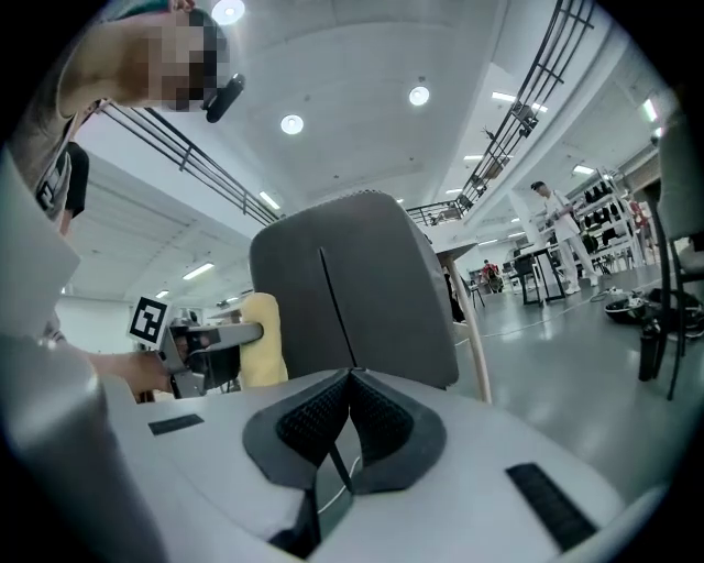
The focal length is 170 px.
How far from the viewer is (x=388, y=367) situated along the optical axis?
0.955 feet

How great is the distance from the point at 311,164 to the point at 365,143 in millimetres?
2091

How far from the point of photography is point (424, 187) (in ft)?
25.306

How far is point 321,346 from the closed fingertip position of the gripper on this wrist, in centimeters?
20.7

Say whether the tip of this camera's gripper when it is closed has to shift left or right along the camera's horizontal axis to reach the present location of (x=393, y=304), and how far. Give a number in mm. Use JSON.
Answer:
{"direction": "right", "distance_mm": 84}

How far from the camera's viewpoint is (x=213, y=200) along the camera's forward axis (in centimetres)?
211.4

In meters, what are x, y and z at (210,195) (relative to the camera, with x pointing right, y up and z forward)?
(-2.283, 1.495, 2.049)

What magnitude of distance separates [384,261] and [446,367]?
24.7cm

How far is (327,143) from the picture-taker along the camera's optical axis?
4538 mm

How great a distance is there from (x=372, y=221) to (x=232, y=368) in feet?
1.167

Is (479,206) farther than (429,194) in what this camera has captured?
No

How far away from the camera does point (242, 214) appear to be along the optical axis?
278.9cm

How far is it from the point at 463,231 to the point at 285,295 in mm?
7133

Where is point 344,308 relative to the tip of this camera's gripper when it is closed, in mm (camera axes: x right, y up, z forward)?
(-2, 13, 186)

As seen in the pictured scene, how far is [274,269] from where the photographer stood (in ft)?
0.986

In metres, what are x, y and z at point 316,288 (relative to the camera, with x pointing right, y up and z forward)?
(-0.060, -0.005, 0.296)

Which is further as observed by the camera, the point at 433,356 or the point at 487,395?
the point at 487,395

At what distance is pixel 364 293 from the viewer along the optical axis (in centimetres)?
29.0

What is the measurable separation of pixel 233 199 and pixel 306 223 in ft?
13.183

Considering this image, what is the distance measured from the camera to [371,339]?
0.956ft

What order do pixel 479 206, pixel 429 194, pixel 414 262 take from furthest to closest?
pixel 429 194 > pixel 479 206 > pixel 414 262

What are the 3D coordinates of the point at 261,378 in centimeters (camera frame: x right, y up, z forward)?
(-13.5, -14.2, 21.7)

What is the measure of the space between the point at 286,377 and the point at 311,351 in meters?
0.069

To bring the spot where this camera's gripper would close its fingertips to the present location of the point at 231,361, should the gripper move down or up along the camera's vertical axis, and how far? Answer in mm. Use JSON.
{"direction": "down", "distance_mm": 73}

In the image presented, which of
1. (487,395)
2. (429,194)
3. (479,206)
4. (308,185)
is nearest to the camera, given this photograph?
(487,395)

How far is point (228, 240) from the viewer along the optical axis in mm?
3105

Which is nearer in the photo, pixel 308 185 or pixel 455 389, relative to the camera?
pixel 455 389
